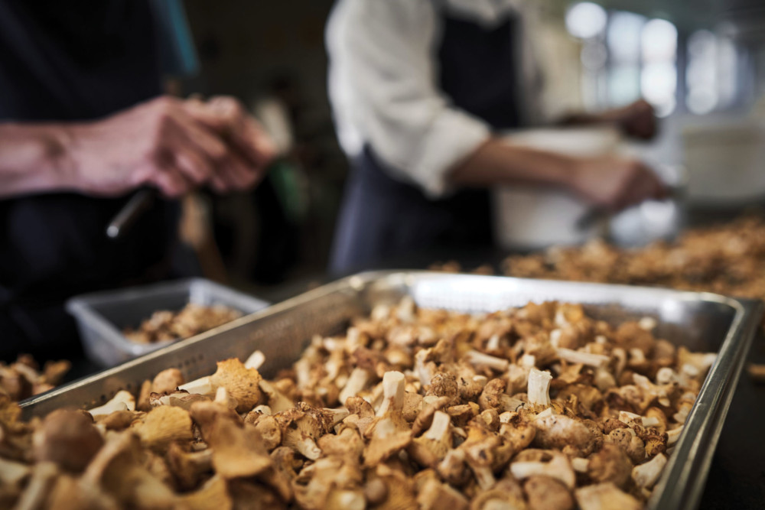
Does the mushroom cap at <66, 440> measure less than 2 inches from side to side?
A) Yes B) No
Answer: A
